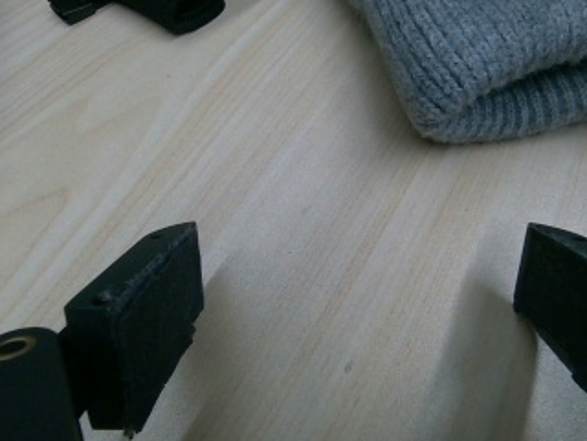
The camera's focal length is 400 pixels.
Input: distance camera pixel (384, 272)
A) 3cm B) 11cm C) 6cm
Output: B
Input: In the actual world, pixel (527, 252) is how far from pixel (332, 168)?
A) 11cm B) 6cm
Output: B
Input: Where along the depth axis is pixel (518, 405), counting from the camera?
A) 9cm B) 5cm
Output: A
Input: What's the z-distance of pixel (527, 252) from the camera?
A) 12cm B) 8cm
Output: B
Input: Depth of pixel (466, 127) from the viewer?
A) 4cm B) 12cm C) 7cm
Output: B
